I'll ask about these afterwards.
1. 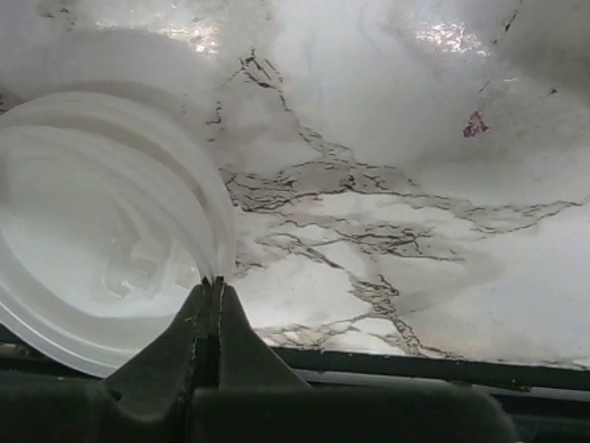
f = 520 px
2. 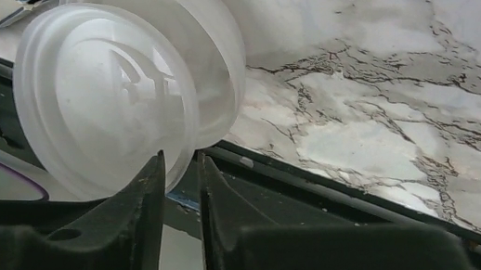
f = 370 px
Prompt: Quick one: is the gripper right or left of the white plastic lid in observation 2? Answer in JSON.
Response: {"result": "right"}

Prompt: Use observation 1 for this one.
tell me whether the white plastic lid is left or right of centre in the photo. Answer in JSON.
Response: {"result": "left"}

